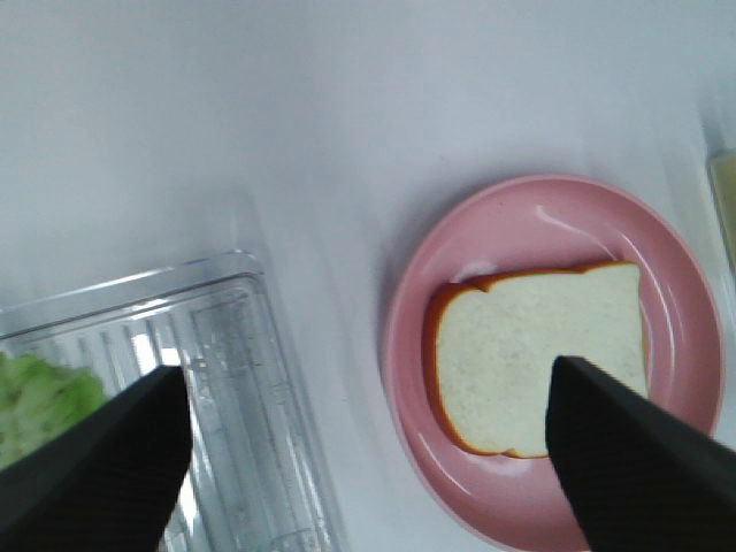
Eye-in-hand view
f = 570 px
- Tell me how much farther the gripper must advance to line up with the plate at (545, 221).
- ~225 mm
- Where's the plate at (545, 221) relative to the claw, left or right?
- Right
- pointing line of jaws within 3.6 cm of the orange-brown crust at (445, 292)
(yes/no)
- No
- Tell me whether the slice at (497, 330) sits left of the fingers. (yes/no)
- No
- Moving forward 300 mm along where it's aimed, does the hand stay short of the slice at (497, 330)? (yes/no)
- No
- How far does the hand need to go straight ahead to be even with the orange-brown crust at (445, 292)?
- ~190 mm
